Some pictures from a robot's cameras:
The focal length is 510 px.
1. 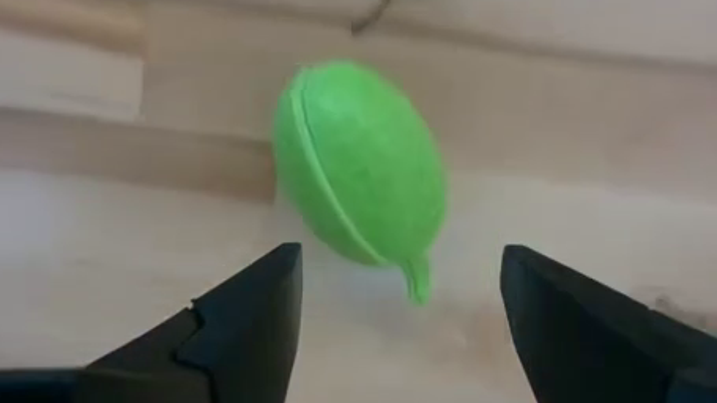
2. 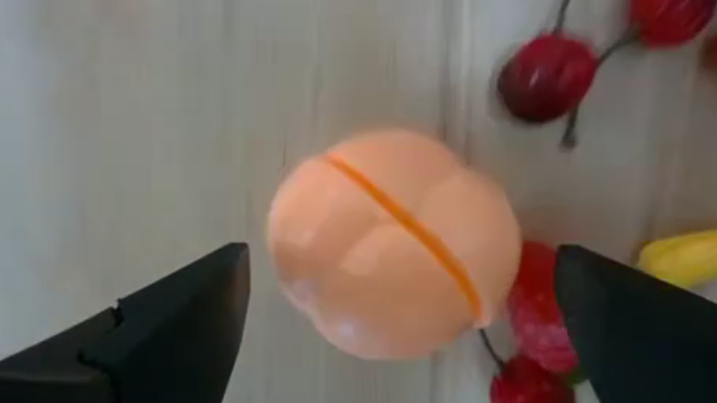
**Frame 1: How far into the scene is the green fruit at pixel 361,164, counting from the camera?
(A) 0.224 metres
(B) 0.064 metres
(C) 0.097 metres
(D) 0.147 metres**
D

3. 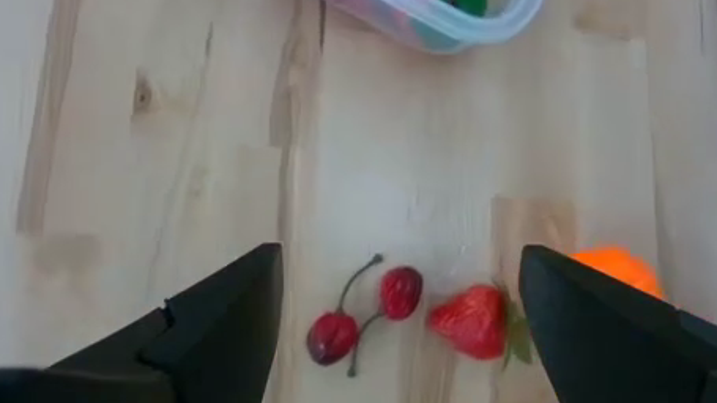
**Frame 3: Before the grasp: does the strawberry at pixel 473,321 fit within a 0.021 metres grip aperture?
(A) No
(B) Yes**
A

